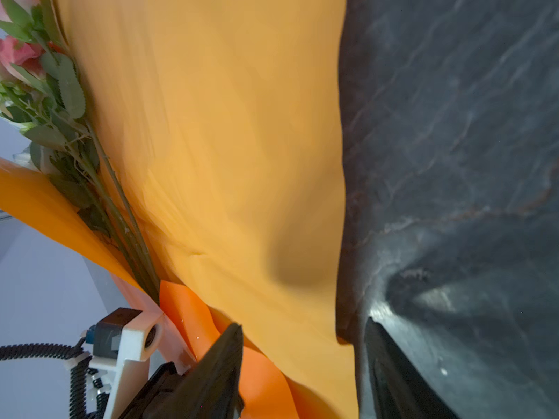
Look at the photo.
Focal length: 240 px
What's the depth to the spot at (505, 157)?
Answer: 58 millimetres
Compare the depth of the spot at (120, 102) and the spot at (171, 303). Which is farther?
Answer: the spot at (171, 303)
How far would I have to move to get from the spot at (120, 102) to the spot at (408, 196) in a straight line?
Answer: 237 millimetres
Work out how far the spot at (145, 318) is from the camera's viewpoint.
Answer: 237 millimetres
